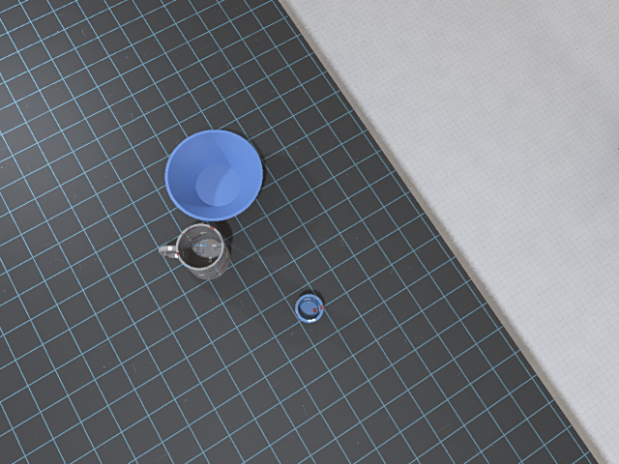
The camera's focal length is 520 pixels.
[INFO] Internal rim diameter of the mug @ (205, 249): 7 centimetres
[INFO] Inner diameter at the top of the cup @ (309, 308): 4 centimetres
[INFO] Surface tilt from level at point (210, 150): 55°
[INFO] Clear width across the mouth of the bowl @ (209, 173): 16 centimetres
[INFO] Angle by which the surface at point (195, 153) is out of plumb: 35°
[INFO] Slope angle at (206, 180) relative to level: 0°
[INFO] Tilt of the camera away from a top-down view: 14°
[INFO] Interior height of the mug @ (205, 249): 9 centimetres
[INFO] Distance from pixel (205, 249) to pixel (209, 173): 14 centimetres
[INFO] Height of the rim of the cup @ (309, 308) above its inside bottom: 4 centimetres
